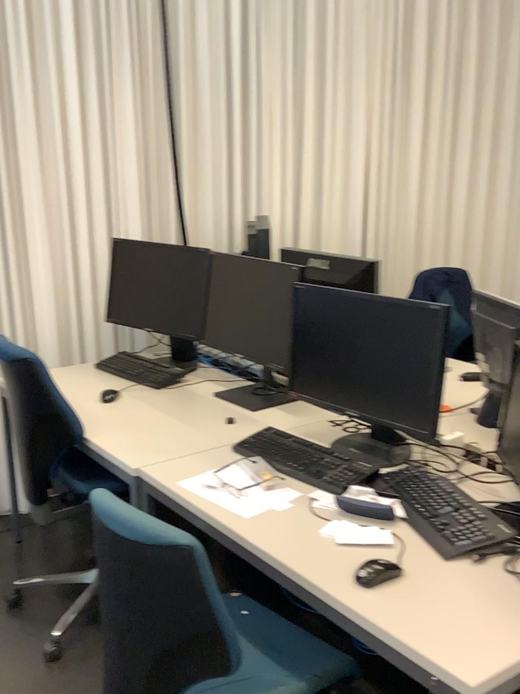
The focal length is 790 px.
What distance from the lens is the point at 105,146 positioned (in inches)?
138

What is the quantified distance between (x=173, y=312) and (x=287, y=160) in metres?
1.34

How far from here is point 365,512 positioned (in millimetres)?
1934

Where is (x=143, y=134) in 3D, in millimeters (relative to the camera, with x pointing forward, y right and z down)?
(3586, -527, -954)

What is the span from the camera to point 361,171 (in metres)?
4.39

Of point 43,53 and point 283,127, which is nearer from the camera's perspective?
point 43,53

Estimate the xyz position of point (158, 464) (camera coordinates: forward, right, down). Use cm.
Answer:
(227, -30, 34)

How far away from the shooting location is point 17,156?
10.8 ft

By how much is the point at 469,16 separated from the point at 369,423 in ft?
10.5

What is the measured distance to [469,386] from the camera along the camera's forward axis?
2827mm

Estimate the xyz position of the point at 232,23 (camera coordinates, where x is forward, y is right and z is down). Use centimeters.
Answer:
(376, -13, -151)

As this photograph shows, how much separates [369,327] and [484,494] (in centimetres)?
54

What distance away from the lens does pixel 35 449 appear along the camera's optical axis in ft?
8.17

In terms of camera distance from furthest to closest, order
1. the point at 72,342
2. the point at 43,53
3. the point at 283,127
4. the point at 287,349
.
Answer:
the point at 283,127, the point at 72,342, the point at 43,53, the point at 287,349

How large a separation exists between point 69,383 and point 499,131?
10.8 ft

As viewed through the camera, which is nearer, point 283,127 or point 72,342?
point 72,342

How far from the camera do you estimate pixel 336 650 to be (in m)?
2.02

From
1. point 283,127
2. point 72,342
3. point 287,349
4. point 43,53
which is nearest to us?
point 287,349

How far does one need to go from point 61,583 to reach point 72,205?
1.61m

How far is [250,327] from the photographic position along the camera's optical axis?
109 inches

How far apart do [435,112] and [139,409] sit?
2.85 meters

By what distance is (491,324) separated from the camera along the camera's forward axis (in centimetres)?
253
